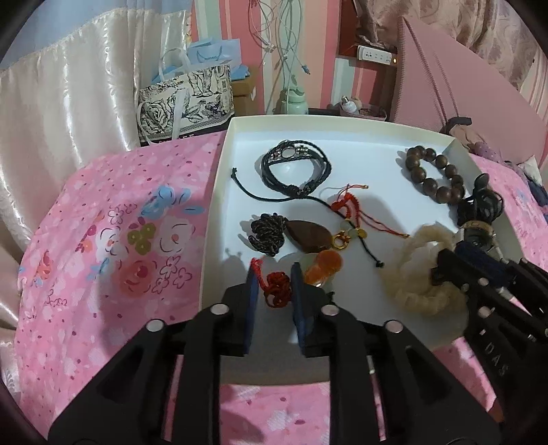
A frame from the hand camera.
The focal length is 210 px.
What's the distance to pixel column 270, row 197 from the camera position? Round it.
7 in

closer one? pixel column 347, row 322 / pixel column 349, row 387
pixel column 349, row 387

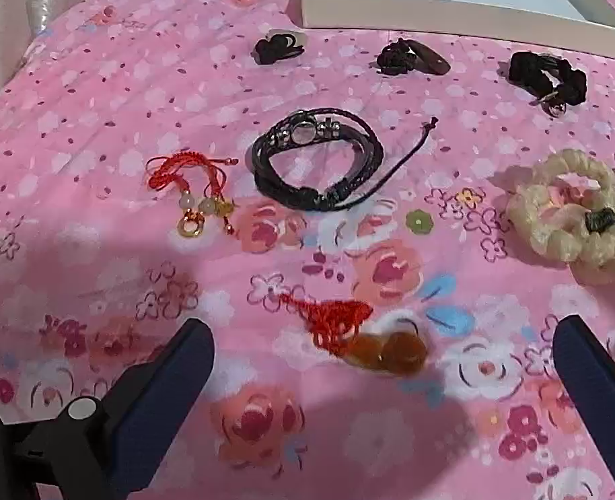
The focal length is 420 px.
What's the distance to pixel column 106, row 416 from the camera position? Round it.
3 in

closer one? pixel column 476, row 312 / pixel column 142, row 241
pixel column 476, row 312

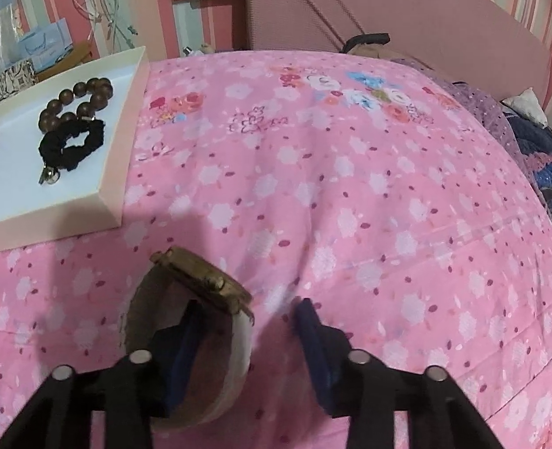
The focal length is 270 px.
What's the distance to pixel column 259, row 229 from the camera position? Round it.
6 in

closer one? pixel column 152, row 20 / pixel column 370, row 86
pixel column 370, row 86

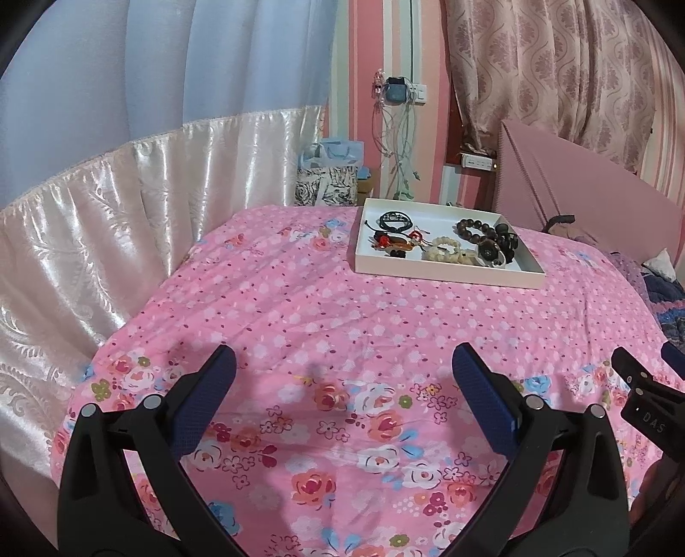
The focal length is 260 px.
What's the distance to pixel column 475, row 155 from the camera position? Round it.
39 in

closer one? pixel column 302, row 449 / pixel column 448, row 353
pixel column 302, row 449

